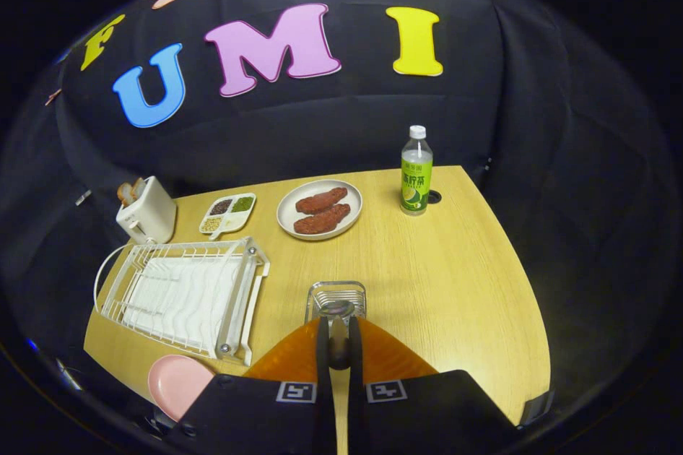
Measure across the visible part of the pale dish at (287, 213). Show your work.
True size: about 20.2 cm
Edge pixels: (277, 210), (361, 210)
Size in pixels = 361 - 277 = 84 px
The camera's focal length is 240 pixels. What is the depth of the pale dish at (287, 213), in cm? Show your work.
Distance = focal length * true size / size in pixels = 240 * 20.2 / 84 = 57.7 cm
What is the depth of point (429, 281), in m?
0.38
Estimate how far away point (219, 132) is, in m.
0.61
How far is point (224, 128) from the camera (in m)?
0.61
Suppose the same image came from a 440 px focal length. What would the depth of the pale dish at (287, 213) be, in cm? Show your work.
Distance = focal length * true size / size in pixels = 440 * 20.2 / 84 = 105.8 cm
